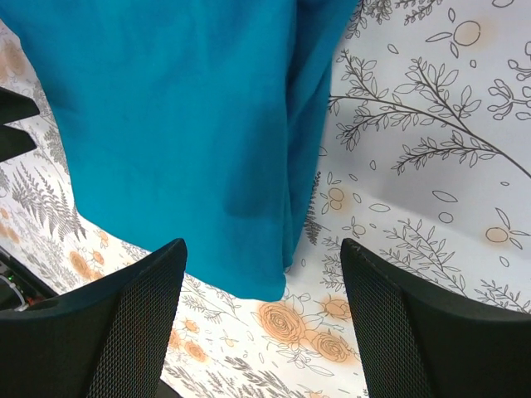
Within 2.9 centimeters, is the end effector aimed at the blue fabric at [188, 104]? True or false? False.
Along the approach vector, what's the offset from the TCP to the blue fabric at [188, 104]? About 75 millimeters.
